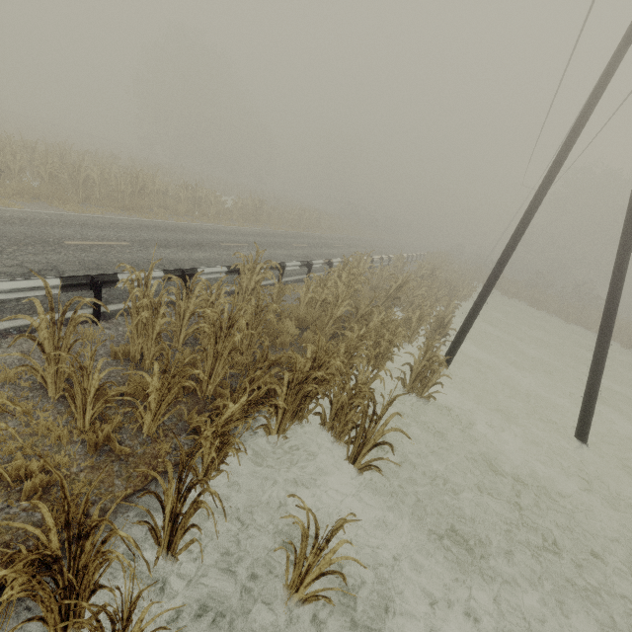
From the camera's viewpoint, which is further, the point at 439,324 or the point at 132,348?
the point at 439,324

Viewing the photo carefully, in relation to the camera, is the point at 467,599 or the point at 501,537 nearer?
the point at 467,599

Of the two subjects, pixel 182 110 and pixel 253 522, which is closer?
pixel 253 522

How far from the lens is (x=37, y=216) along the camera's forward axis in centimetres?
1001

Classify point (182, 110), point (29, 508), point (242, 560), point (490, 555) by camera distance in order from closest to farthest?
point (29, 508)
point (242, 560)
point (490, 555)
point (182, 110)

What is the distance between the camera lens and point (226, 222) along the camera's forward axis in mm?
20172

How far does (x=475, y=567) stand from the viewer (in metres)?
4.59

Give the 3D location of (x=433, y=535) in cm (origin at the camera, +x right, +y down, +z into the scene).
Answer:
(179, 336, 484)

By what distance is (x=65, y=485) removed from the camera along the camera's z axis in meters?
2.02

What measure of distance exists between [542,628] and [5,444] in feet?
22.7

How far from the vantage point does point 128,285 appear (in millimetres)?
5062

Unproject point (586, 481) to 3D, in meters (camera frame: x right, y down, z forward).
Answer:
(6.41, 3.93, 7.50)

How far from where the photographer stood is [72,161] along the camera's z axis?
60.7 ft

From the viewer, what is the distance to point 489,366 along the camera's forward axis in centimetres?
1299

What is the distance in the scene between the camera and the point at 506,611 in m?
4.16

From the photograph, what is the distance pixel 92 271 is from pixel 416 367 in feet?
27.0

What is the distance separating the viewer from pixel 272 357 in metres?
6.52

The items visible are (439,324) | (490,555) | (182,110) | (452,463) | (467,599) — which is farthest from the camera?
(182,110)

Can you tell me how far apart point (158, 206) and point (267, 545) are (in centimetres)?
1863

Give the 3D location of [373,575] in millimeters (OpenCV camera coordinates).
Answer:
(738, 3313, 4039)

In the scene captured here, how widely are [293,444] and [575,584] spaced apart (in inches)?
189
